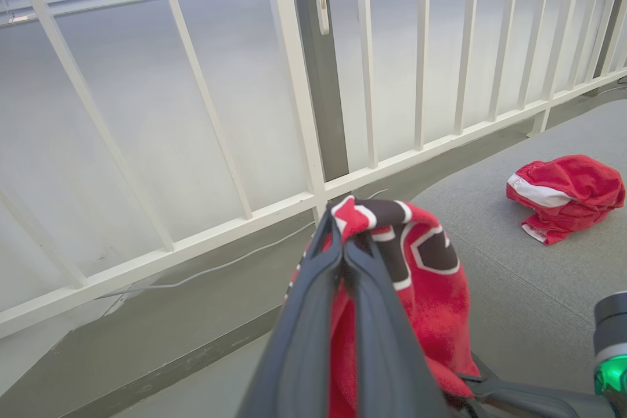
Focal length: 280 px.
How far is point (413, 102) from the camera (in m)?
1.09
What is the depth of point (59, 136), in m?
0.68
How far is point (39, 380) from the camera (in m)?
0.64
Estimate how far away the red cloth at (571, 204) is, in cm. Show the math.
Actual size ≈ 12.2 cm
Endpoints: (552, 160), (583, 229)
Size in pixels = √((583 - 552)² + (229 - 160)²) = 76 px
Distance from the camera = focal length · actual size / size in pixels = 280 · 12.2 / 76 = 44.9 cm
